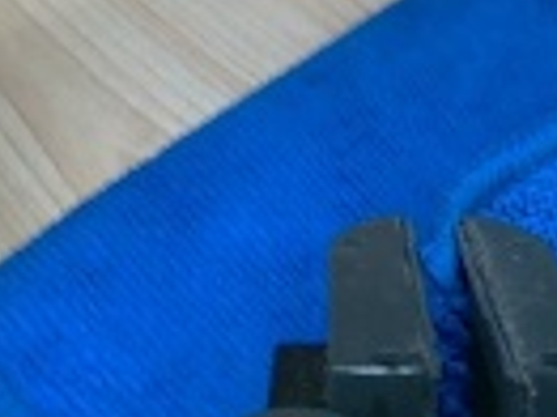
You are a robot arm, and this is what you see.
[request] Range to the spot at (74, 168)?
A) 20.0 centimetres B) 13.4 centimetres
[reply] A) 20.0 centimetres
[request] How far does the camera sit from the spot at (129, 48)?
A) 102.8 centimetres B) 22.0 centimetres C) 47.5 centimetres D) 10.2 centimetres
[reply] B) 22.0 centimetres
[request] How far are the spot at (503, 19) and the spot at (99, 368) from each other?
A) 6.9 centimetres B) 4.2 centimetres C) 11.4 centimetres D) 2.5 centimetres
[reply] C) 11.4 centimetres
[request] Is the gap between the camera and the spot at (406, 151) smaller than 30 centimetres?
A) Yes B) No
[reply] A) Yes
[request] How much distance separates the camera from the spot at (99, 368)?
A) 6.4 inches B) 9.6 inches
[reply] A) 6.4 inches
